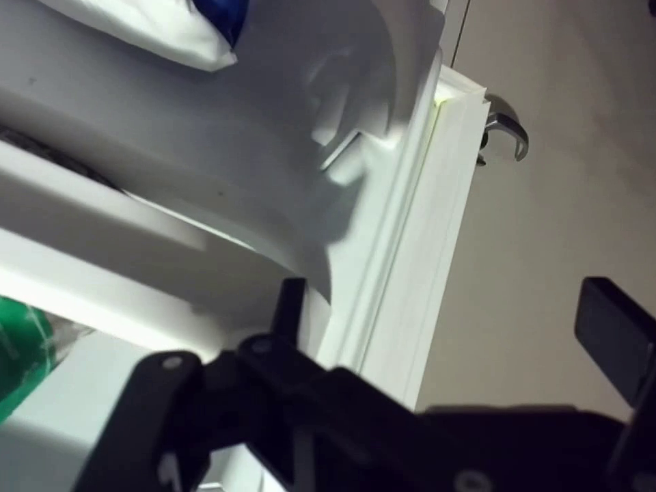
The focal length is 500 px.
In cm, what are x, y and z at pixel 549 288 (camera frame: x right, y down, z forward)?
(41.1, 7.8, 91.4)

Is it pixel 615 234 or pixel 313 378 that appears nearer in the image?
pixel 313 378

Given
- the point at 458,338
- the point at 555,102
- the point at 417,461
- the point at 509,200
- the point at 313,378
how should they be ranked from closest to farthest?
the point at 417,461 → the point at 313,378 → the point at 458,338 → the point at 509,200 → the point at 555,102

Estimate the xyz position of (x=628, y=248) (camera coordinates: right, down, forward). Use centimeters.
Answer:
(66.7, 0.5, 108.4)

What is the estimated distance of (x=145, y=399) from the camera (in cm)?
9.8

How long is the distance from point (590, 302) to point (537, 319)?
2.623 feet

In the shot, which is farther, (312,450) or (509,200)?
(509,200)

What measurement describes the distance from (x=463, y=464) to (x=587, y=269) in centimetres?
104.6

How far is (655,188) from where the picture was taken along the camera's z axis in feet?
3.92

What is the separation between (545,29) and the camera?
3.458 feet

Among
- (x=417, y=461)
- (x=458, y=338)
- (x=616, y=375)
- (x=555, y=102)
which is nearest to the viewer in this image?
(x=417, y=461)

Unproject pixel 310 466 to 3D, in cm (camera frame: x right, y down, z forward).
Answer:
(-0.3, 4.4, 10.0)

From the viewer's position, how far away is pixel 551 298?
0.92 m

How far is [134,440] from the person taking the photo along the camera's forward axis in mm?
88

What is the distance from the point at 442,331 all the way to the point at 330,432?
0.71 metres

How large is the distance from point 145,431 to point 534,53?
1.12 metres

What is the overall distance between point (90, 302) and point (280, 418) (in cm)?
7.6

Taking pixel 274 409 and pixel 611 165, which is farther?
pixel 611 165

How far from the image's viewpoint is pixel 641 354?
12.5cm

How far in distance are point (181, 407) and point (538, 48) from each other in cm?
113.2

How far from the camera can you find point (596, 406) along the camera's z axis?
927 mm

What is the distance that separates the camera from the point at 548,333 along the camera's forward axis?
89.4cm

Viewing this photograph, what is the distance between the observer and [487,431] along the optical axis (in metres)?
0.09
